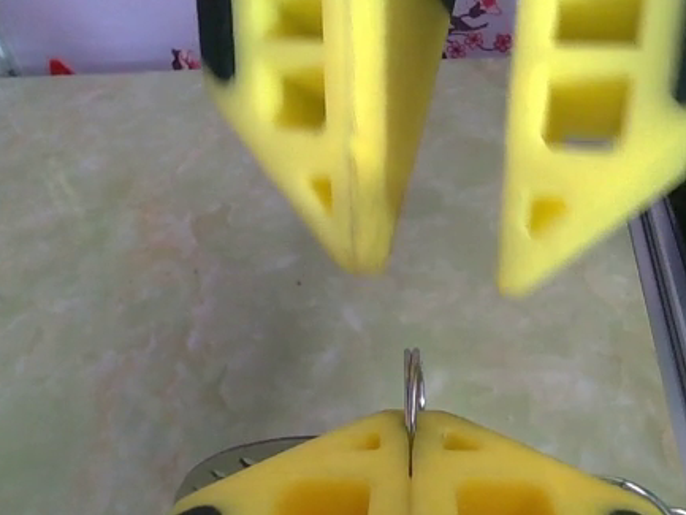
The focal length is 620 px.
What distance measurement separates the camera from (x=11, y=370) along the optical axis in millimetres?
366

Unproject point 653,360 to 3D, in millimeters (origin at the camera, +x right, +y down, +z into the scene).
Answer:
(151, 50, 293)

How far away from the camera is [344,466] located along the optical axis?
7.5 centimetres

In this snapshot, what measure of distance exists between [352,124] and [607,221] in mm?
38

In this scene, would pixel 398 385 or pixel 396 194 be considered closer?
pixel 396 194

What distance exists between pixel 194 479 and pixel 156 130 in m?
0.380

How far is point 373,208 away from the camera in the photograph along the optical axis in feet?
0.326

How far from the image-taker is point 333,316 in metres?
0.357

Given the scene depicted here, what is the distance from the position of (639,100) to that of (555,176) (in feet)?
0.045

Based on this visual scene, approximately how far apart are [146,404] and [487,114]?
34.9cm

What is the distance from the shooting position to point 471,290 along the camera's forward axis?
0.354 m

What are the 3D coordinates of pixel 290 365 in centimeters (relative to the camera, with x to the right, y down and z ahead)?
(-2.6, 5.6, 33.4)

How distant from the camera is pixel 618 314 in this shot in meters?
0.319

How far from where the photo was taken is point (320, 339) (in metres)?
0.344

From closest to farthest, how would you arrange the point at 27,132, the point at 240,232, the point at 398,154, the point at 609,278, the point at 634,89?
the point at 634,89, the point at 398,154, the point at 609,278, the point at 240,232, the point at 27,132

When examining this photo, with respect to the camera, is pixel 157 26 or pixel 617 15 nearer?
pixel 617 15

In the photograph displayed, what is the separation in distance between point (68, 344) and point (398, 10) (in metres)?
0.332

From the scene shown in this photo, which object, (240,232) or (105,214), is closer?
(240,232)

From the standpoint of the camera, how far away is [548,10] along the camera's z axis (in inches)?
2.84

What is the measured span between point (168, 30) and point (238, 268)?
1.490ft

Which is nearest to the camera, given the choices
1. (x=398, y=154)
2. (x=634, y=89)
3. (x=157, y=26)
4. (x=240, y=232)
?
(x=634, y=89)

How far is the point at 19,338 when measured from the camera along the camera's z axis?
38.7 centimetres

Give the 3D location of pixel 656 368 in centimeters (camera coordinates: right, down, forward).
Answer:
(15.1, 5.4, 28.9)
